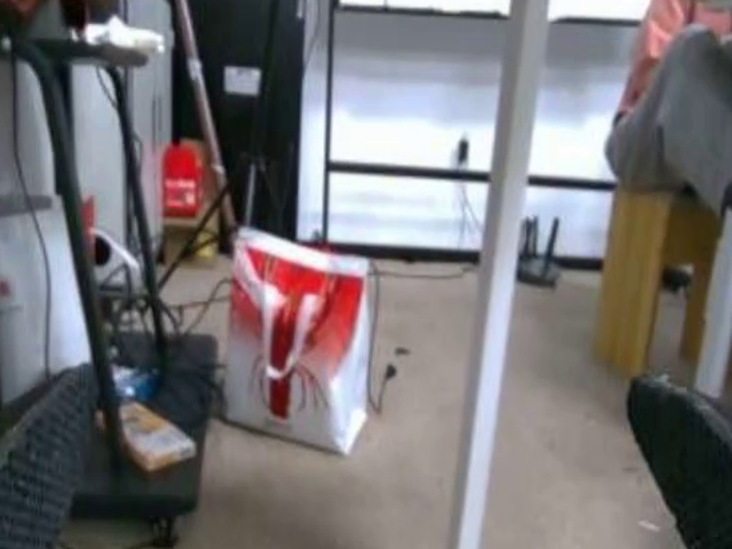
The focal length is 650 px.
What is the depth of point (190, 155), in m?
2.48
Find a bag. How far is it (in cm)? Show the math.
Position in the image: (299, 299)
Endpoints: (228, 336), (368, 347)
Span in the image = sqrt((368 - 228)^2 + (347 - 336)^2) = 140 px
Actual span ≈ 29.8 cm
Depth = focal length * actual span / span in the image = 650 * 29.8 / 140 = 138.4 cm
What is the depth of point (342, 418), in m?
1.37
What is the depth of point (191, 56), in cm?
266.3
